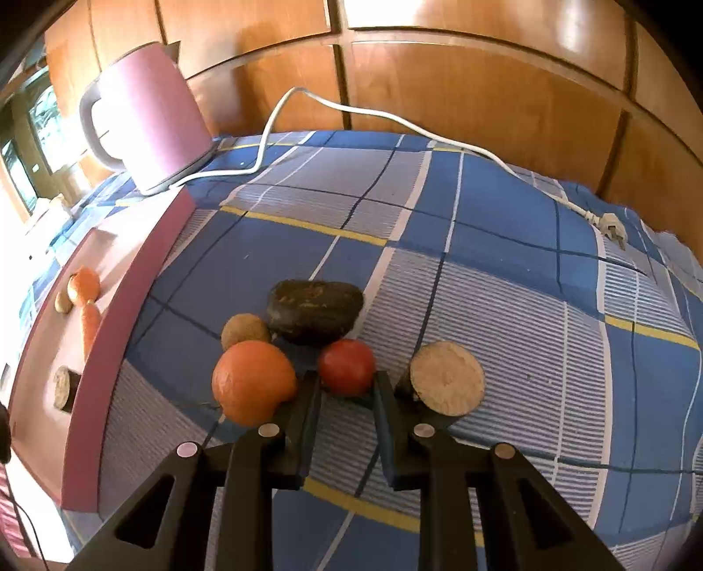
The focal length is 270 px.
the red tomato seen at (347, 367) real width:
2.4 cm
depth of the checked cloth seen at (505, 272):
15.8 cm
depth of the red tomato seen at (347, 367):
10.8 cm
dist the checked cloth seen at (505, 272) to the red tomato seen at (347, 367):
12.7 cm
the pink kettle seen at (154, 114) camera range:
22.0 cm
